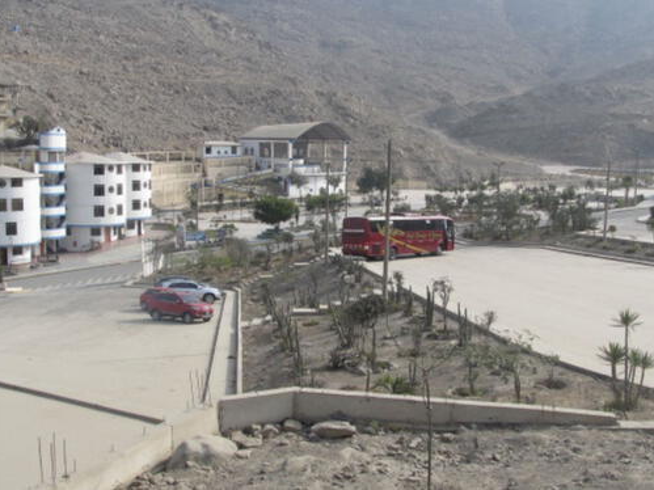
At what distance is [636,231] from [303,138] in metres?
41.6

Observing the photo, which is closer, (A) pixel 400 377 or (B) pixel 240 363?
(A) pixel 400 377

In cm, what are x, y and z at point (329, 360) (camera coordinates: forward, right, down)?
(1633, 5, 221)

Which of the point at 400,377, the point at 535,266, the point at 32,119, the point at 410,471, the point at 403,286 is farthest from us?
the point at 32,119

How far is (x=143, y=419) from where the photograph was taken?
1395 cm

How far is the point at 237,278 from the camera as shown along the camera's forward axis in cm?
3157

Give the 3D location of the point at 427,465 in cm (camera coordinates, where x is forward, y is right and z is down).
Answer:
(1090, 129, 282)

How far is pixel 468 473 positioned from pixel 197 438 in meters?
3.93

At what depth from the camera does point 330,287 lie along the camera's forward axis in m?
27.1

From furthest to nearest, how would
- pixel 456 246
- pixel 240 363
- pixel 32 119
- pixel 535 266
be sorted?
pixel 32 119
pixel 456 246
pixel 535 266
pixel 240 363

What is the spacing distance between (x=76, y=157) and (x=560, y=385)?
142 ft

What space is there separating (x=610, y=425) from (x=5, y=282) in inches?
1319

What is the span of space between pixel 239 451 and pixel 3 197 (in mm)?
35744

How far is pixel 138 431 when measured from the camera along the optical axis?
13.4m

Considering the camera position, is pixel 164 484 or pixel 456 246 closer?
pixel 164 484

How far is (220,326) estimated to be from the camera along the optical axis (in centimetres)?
2249

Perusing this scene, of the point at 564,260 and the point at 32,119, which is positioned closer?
the point at 564,260

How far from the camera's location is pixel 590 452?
36.3 ft

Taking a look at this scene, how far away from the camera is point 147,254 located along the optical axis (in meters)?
44.2

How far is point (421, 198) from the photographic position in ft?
244

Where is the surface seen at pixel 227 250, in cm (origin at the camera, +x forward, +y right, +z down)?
(3635, -421, 25)

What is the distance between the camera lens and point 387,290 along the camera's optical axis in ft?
73.3

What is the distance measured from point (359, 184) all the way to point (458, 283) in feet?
158
